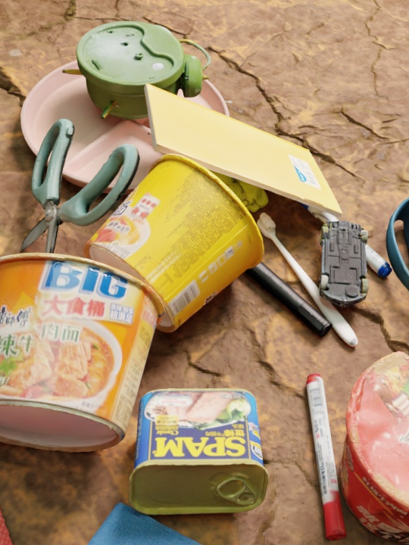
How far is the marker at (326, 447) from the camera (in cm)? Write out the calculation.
Opposite edges: (314, 374), (336, 539)
Physical span across the line of sight ~ 14.3 cm
Span in pixels = sqrt((336 - 314)**2 + (539 - 374)**2) = 166 px
Focal length ~ 690 px
Depth = focal length * physical span / span in pixels = 690 * 14.3 / 166 = 59.4 cm
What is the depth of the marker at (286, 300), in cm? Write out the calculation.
Opposite edges: (253, 267), (328, 331)
Physical span across the line of sight ~ 9.8 cm
Span in pixels = sqrt((328 - 253)**2 + (331 - 267)**2) = 99 px
Depth = focal length * physical span / span in pixels = 690 * 9.8 / 99 = 68.3 cm
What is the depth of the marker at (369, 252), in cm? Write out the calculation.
Opposite edges: (306, 205), (385, 278)
Physical span across the line of sight ~ 11.7 cm
Span in pixels = sqrt((385 - 306)**2 + (278 - 205)**2) = 108 px
Depth = focal length * physical span / span in pixels = 690 * 11.7 / 108 = 74.7 cm
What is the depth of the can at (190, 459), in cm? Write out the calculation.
Opposite edges: (129, 476), (267, 476)
Physical span across the line of sight ~ 10.9 cm
Span in pixels = 267 - 129 = 138 px
Depth = focal length * physical span / span in pixels = 690 * 10.9 / 138 = 54.5 cm
